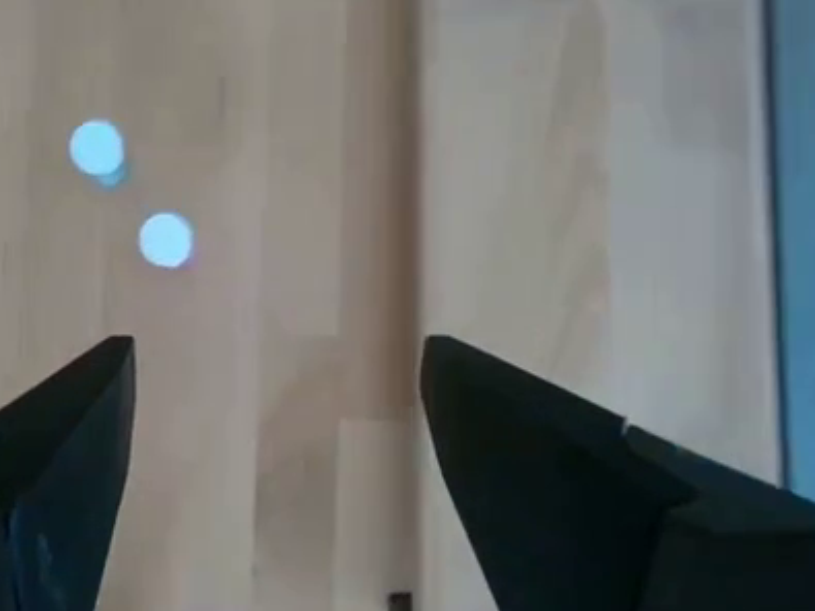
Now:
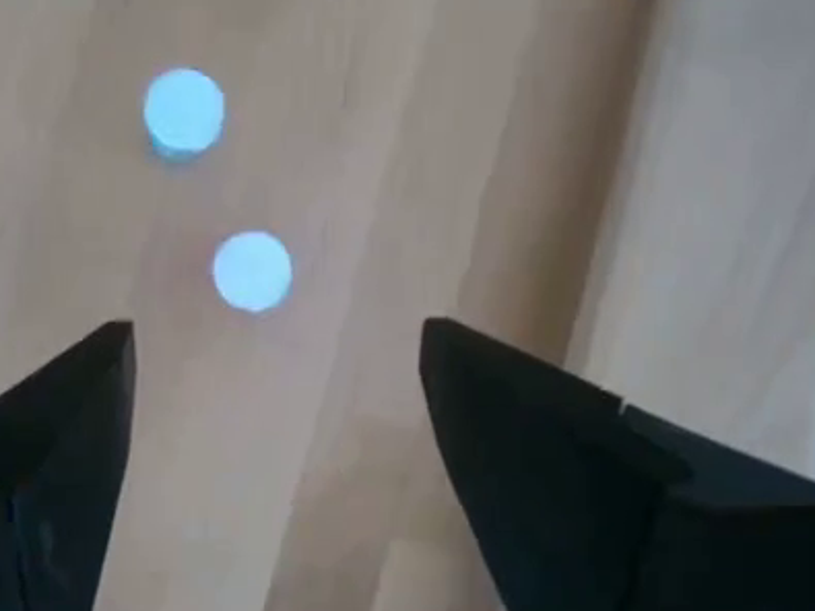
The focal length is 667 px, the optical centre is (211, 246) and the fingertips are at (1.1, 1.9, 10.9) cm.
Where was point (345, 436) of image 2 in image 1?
[283, 352]
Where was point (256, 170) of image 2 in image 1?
[166, 175]
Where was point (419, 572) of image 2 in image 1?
[367, 441]
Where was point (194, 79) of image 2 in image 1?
[95, 125]
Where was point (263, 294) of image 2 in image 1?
[177, 253]
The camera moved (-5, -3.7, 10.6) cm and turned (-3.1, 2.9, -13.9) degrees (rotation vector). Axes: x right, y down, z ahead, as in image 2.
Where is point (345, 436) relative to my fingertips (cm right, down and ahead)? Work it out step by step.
Match in image 1: (283, 352)
Lens distortion: small
Without the rotation = (283, 352) rotated by (3.1, -2.9, 13.9) degrees = (226, 325)
Parallax in x = 226 − 345 = -119 px
Pixels from centre = 226 − 211 = 15 px
Depth = (focal length × move right − pixels from centre × move ahead) ÷ parallax = (667 × (-5) − 15 × 10.6) ÷ (-119) = (-3335 − 159) ÷ (-119) = -3494 ÷ (-119) = 29.4 cm
Right of the camera = (x − centre x) × depth ÷ focal length = (345 − 211) × 29.4 ÷ 667 = 5.9 cm
Down from the camera = (y − centre y) × depth ÷ focal length = (436 − 246) × 29.4 ÷ 667 = 8.4 cm
Offset = (right, down, depth) − fingertips = (5.9, 8.4, 29.4) − (1.1, 1.9, 10.9) = (4.8, 6.5, 18.5) cm
Between the fingers? no
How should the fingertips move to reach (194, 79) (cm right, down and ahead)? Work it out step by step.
Match in image 1: (95, 125)
Lens distortion: small
Without the rotation = (95, 125) rotated by (3.1, -2.9, 13.9) degrees = (96, 57)
Parallax in x = 96 − 194 = -98 px
Pixels from centre = 96 − 211 = -115 px
Depth = (focal length × move right − pixels from centre × move ahead) ÷ parallax = (667 × (-5) − (-115) × 10.6) ÷ (-98) = (-3335 − (-1219)) ÷ (-98) = -2116 ÷ (-98) = 21.6 cm
Right of the camera = (x − centre x) × depth ÷ focal length = (194 − 211) × 21.6 ÷ 667 = -0.6 cm
Down from the camera = (y − centre y) × depth ÷ focal length = (79 − 246) × 21.6 ÷ 667 = -5.4 cm
Offset = (right, down, depth) − fingertips = (-0.6, -5.4, 21.6) − (1.1, 1.9, 10.9) = (-1.7, -7.3, 10.7) cm
Between the fingers? no
